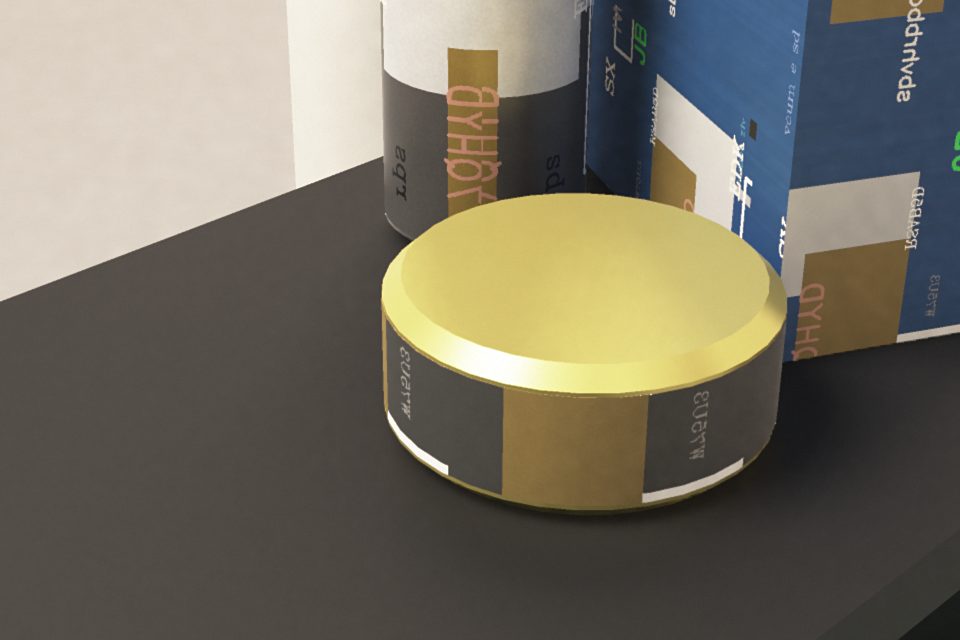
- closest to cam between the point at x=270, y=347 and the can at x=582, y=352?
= can at x=582, y=352
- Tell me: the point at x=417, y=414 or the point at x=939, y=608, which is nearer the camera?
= point at x=417, y=414
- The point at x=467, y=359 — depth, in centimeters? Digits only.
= 34.0
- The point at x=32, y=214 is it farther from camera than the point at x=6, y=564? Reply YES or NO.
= YES
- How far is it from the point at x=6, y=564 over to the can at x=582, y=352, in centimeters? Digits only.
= 11.8
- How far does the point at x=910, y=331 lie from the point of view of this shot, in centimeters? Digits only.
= 41.1
